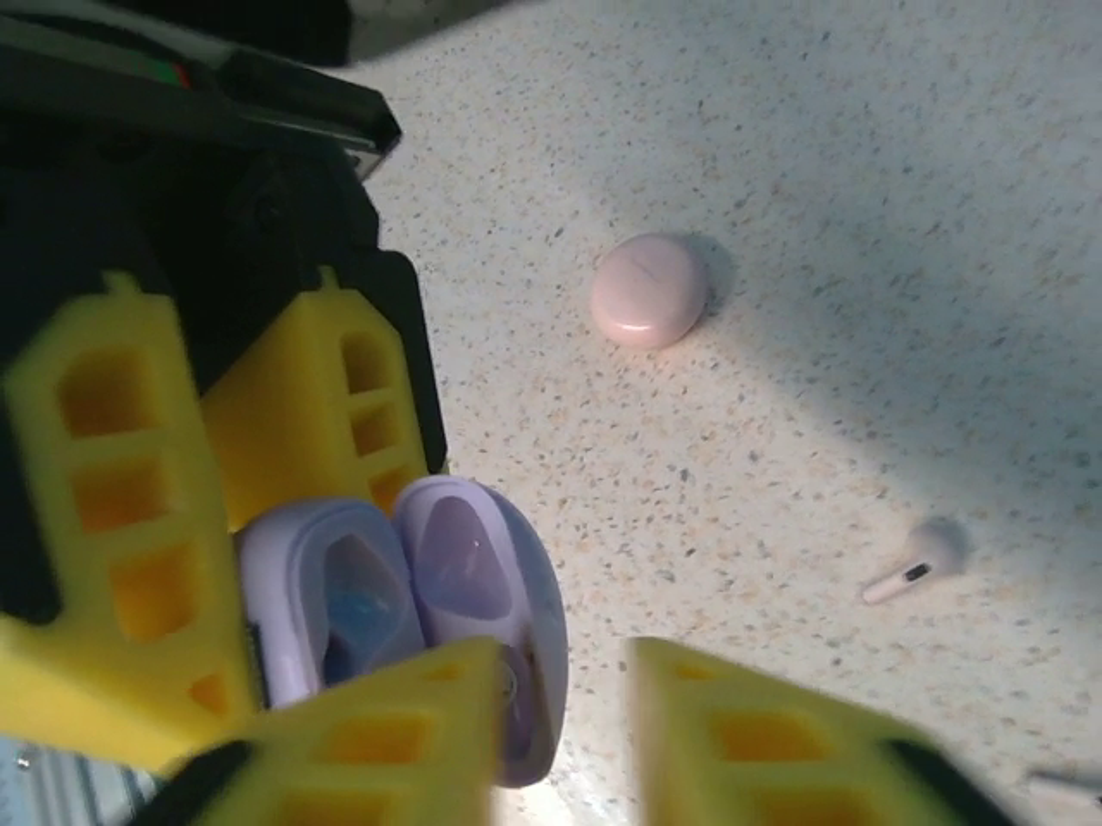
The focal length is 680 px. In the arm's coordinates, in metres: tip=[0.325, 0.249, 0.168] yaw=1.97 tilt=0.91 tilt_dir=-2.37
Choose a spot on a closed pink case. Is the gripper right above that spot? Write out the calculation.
Closed pink case: pixel (650, 289)
Going straight down, the gripper lands at: (563, 670)
Gap right in the picture ~ -0.024 m (measured parallel to the ground, though from here the point appears right of the landing spot)
Gap up in the picture ~ 0.144 m
Picture right, in the arm's axes = (cos(yaw), sin(yaw)) = (cos(1.97), sin(1.97)) = (-0.389, 0.921)
Picture up, in the arm's axes = (-sin(yaw), cos(yaw)) = (-0.921, -0.389)
Move = gap right * picture right + gap up * picture up = -0.024 * (-0.389, 0.921) + 0.144 * (-0.921, -0.389) = (-0.123, -0.078) m
Target = tip + move = (0.325, 0.249) + (-0.123, -0.078) = (0.202, 0.171) m
Distance to move = sqrt((-0.123)**2 + (-0.078)**2) = 0.146 m
Lined up (within 0.02 m)? 0.146 >= 0.02, so no
